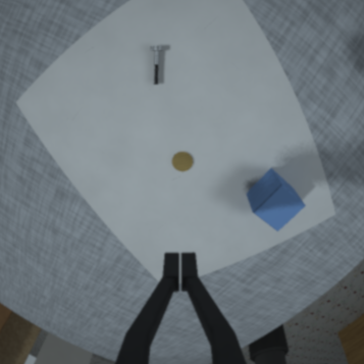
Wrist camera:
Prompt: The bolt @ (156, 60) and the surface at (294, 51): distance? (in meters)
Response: 0.132 m.

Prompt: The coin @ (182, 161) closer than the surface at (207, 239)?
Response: Yep.

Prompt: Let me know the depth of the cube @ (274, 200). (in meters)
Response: 0.217 m.

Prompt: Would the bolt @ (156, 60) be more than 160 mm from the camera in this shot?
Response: Yep.

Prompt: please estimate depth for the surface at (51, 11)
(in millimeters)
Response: 180 mm.

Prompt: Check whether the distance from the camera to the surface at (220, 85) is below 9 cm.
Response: Nope.

